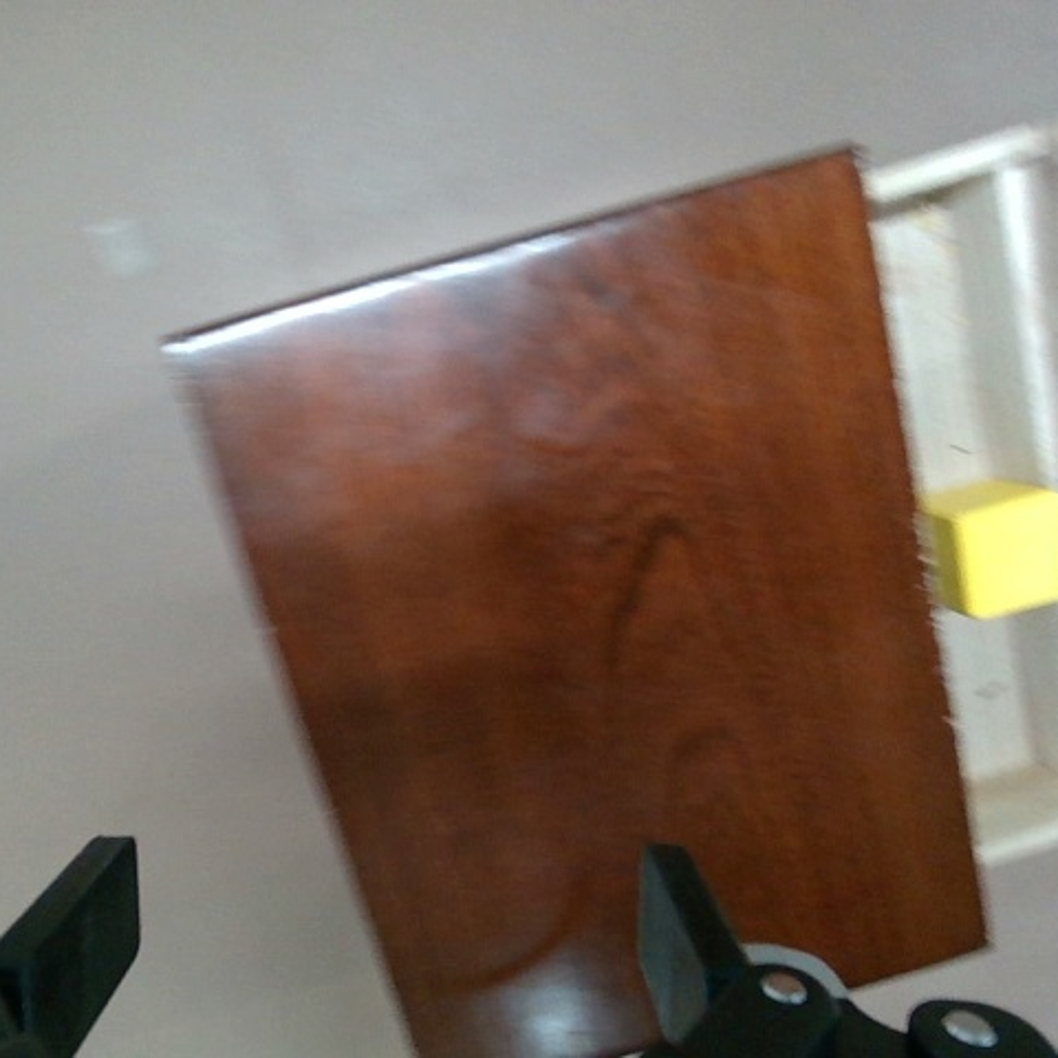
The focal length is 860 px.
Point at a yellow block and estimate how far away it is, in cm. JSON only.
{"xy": [1003, 552], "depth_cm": 38.9}
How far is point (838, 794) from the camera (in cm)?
35.4
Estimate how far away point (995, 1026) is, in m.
0.09
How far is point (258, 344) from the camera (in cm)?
30.6
